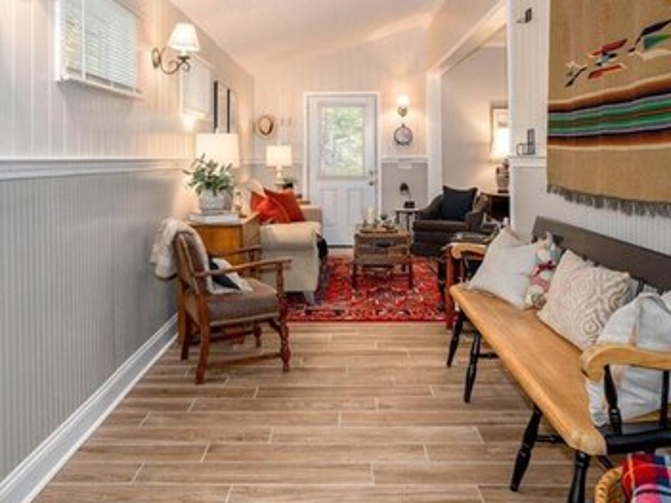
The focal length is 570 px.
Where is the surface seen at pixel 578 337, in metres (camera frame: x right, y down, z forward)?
(0.92, 0.32, 2.29)

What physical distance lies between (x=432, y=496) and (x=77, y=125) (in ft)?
7.17

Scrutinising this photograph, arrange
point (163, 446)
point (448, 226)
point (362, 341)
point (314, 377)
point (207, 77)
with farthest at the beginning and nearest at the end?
1. point (448, 226)
2. point (207, 77)
3. point (362, 341)
4. point (314, 377)
5. point (163, 446)

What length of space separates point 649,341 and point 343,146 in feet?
22.0

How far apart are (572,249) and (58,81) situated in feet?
8.18

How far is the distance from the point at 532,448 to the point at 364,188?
603 cm

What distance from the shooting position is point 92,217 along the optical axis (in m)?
2.77

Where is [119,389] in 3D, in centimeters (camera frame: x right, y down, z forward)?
(-116, 72, 307)

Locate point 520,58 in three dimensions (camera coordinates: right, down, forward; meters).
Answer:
(1.18, -1.24, 3.60)

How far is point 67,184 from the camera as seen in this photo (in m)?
2.49

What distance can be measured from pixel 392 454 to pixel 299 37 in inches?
207

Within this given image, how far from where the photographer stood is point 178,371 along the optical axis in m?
3.45

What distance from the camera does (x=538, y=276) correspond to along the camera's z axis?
2.89 meters

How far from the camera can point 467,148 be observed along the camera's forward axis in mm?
7937

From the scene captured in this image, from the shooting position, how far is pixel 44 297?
2.34 m

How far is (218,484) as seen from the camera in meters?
2.30

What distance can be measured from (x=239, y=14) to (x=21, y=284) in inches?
140

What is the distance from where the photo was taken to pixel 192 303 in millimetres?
3426

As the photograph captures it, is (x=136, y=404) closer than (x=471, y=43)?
Yes

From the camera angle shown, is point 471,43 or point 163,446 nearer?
point 163,446

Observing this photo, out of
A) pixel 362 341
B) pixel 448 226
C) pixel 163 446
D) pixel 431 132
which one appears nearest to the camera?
pixel 163 446

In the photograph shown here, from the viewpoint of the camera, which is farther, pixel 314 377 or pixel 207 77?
pixel 207 77

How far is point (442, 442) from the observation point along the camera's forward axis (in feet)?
8.69
